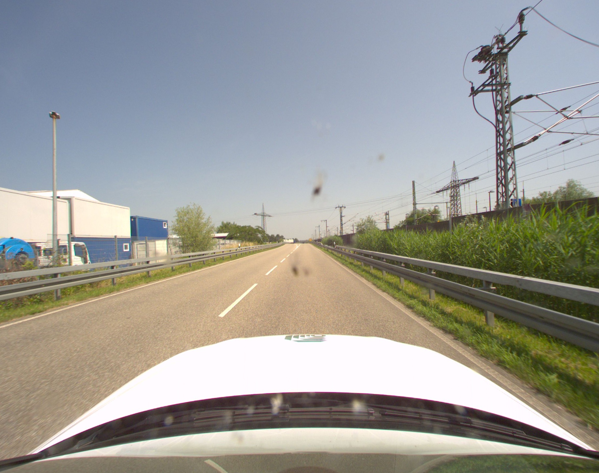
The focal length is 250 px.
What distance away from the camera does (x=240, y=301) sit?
6329 millimetres

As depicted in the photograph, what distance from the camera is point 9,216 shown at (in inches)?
536

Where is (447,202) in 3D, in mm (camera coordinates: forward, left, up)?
(54011, -32004, 7303)

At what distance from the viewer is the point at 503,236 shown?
19.2ft

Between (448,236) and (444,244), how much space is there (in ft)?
1.69

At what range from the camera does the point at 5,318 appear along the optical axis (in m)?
5.01

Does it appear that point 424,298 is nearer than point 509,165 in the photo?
Yes

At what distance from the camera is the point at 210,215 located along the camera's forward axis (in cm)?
2106

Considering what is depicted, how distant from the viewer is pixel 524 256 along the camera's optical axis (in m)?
5.05

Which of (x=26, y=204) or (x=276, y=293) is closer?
(x=276, y=293)

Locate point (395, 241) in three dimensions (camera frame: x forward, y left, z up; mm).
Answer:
(12191, -4665, -254)

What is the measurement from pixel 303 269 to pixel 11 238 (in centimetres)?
1332

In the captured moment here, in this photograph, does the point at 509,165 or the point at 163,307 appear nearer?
the point at 163,307

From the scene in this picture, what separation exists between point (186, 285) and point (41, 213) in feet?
44.8

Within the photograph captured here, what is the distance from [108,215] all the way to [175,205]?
22.7 ft

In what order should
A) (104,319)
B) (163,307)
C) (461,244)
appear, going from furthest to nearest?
1. (461,244)
2. (163,307)
3. (104,319)

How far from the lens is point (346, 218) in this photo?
6786 centimetres

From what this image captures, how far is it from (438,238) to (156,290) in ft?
31.7

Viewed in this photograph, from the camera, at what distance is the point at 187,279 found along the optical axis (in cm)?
1019

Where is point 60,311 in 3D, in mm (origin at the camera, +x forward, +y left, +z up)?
(5667, 5342, -1667)

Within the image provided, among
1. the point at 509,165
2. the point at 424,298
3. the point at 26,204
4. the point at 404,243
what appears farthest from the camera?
the point at 26,204

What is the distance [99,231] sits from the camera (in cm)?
1976

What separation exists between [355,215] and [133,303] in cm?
6329
